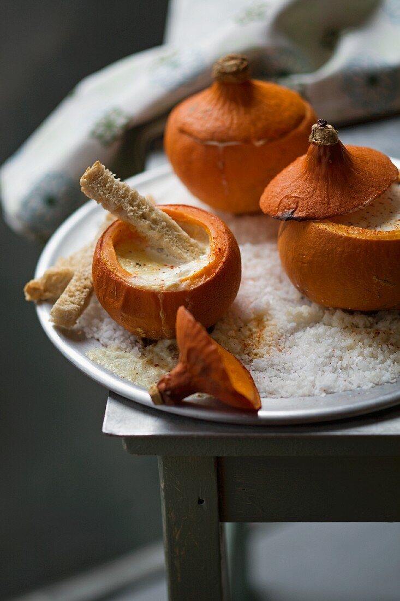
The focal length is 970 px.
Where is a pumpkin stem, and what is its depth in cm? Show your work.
Pixel: (173, 386)
Edges: (153, 402), (191, 373)
Size in the image = sqrt((191 - 153)**2 + (402 - 373)**2) = 48 px
Physical size ~ 2.8 cm
Depth = focal length * physical size / size in the image = 970 * 2.8 / 48 = 56.6 cm
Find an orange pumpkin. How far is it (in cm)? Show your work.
Pixel: (235, 136)
Edges: (190, 190), (280, 86)
Size in the image = sqrt((280 - 190)**2 + (190 - 86)**2) = 138 px
Physical size ~ 10.2 cm
Depth = focal length * physical size / size in the image = 970 * 10.2 / 138 = 71.7 cm
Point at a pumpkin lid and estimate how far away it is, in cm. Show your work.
Pixel: (327, 179)
Edges: (260, 202), (389, 160)
Size in the image = sqrt((389 - 260)**2 + (202 - 160)**2) = 136 px
Physical size ~ 8.6 cm
Depth = focal length * physical size / size in the image = 970 * 8.6 / 136 = 61.3 cm
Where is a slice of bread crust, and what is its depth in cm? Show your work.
Pixel: (138, 212)
Edges: (85, 172), (197, 256)
Size in the image = sqrt((197 - 85)**2 + (256 - 172)**2) = 140 px
Physical size ~ 9.1 cm
Depth = focal length * physical size / size in the image = 970 * 9.1 / 140 = 63.0 cm
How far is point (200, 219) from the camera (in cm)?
64.5
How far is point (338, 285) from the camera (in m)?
0.612
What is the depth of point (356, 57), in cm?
94.4
